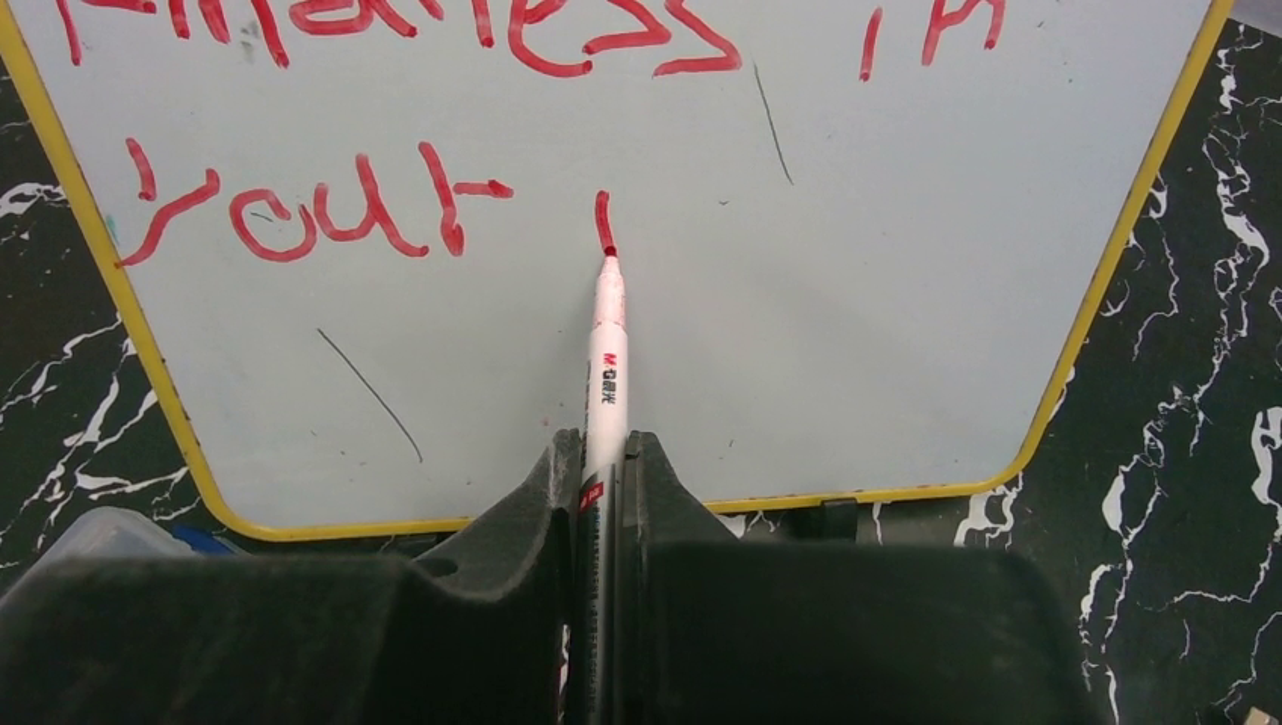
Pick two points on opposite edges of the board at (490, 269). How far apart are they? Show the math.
Physical size: about 29.2 cm
Endpoints: (102, 269), (1111, 269)
Size in pixels = 1111 - 102 = 1009 px
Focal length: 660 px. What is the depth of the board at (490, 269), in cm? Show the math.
Distance = focal length * physical size / size in pixels = 660 * 29.2 / 1009 = 19.1 cm
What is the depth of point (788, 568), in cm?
3.3
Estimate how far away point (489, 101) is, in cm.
16.1
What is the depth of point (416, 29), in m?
0.15
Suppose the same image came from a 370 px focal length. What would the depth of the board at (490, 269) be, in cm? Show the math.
Distance = focal length * physical size / size in pixels = 370 * 29.2 / 1009 = 10.7 cm
